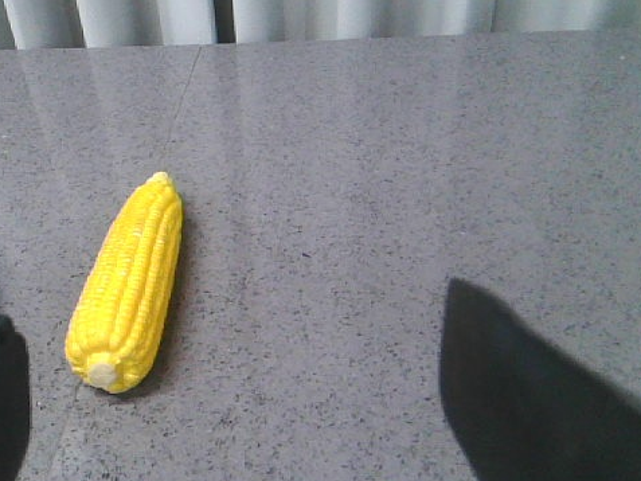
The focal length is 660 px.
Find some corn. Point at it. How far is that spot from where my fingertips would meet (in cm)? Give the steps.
Where the fingertips would meet: at (242, 358), depth ≈ 11.7 cm
Corn: at (120, 312), depth ≈ 34.7 cm
Ahead = object depth - fingertip depth = 34.7 - 11.7 = 23.0 cm
Right of the fingertips ≈ -5.8 cm
Down from the fingertips ≈ 3.9 cm
Total distance = √(ahead² + right² + down²) = √(23.0² + (-5.8)² + 3.9²) = 24.0 cm
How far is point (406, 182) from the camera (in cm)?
50.1
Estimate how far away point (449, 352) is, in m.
0.11
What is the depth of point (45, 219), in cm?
50.0
